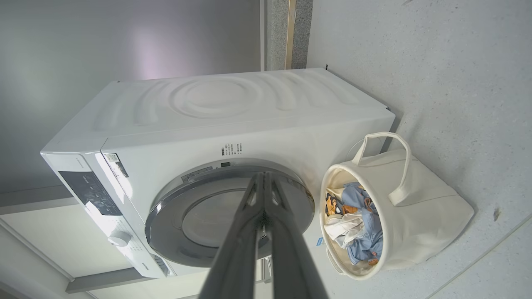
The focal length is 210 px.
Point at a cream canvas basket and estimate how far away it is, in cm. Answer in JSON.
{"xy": [419, 212], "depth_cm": 37.4}
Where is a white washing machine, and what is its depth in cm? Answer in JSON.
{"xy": [233, 120], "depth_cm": 48.0}
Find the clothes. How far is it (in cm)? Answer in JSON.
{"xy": [357, 224], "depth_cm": 43.9}
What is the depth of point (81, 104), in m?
1.146
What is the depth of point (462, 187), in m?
0.412
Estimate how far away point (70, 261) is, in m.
1.534
